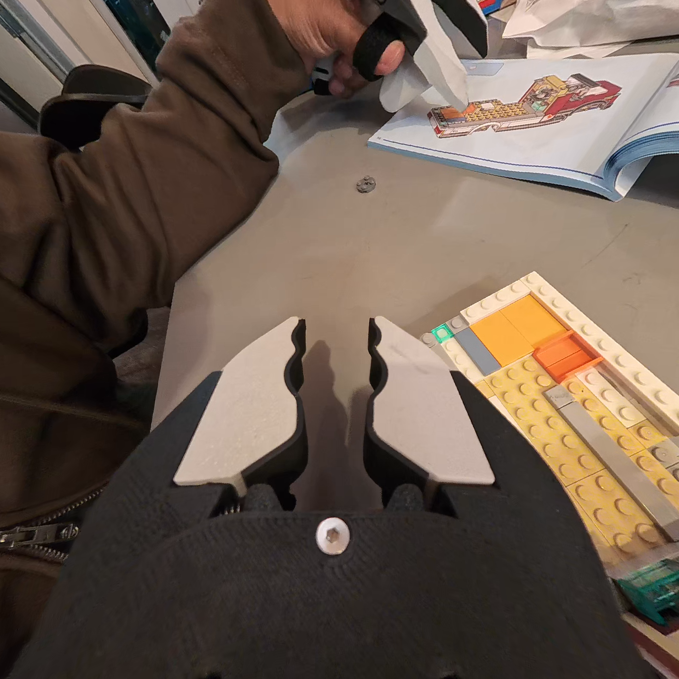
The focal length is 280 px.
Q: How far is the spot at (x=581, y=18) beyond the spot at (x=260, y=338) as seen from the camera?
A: approximately 0.111 m
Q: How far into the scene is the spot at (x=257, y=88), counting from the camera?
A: approximately 0.230 m
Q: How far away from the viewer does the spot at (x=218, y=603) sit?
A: approximately 0.042 m
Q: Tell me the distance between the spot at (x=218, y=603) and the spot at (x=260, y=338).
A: approximately 0.079 m
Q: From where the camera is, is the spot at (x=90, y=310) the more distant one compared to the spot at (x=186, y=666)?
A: yep
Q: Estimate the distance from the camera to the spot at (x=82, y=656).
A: approximately 0.038 m
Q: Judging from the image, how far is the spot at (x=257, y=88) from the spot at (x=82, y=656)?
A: approximately 0.313 m
